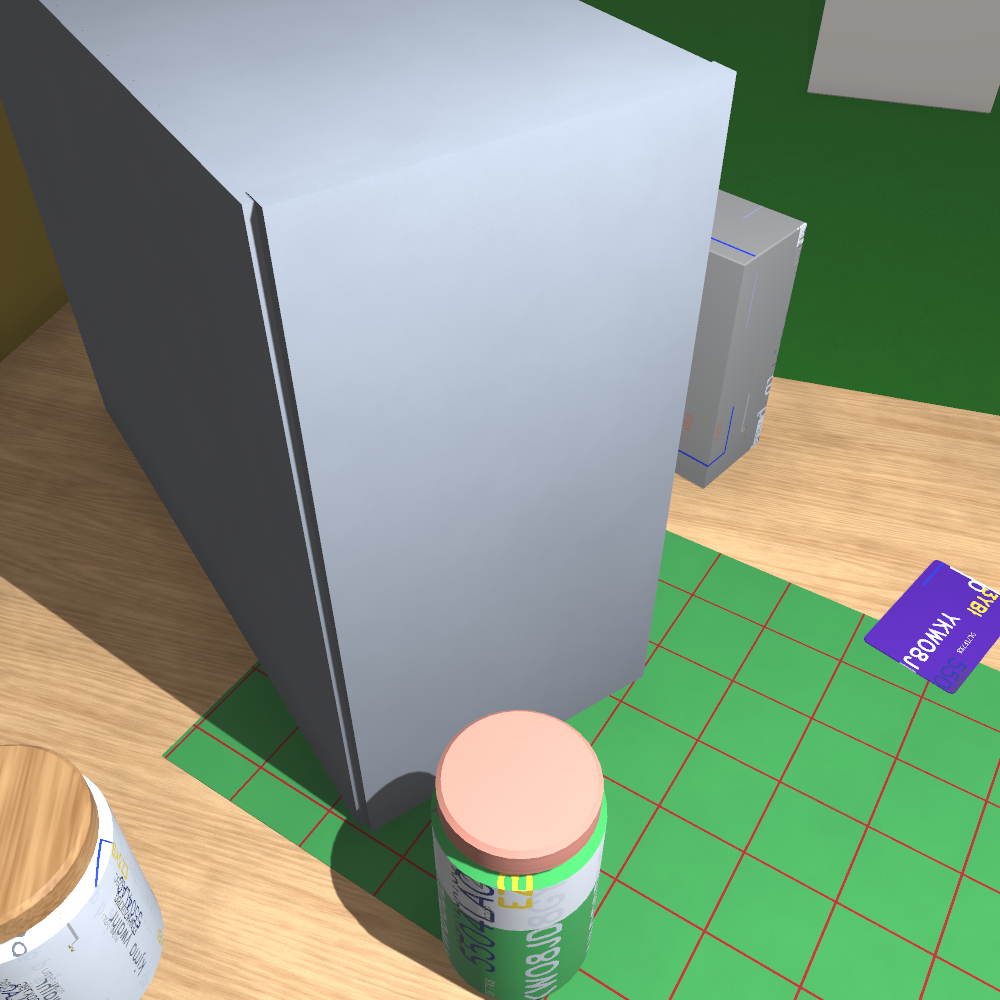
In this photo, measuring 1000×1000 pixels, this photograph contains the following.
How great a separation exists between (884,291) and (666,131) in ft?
6.092

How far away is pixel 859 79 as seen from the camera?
105.12 inches

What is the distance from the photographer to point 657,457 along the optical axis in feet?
1.438

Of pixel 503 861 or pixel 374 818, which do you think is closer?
pixel 503 861

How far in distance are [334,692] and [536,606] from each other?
0.096 metres

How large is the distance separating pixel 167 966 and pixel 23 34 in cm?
40.5

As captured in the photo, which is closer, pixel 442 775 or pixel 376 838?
pixel 442 775

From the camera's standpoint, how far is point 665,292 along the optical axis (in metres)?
0.378

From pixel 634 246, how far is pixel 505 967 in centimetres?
27.9

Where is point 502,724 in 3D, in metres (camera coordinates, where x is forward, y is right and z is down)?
(0.385, 0.001, 0.084)

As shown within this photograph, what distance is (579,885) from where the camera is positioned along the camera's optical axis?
1.224 ft

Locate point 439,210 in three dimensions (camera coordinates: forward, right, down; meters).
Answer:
(0.299, -0.018, -0.084)

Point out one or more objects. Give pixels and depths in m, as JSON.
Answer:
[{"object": "card", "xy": [940, 626], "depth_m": 0.578}]

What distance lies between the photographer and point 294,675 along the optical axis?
18.97 inches

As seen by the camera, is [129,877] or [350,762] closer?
[129,877]

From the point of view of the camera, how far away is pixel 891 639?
571 mm

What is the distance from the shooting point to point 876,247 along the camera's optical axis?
214.8cm

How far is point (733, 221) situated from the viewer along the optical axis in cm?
58.4
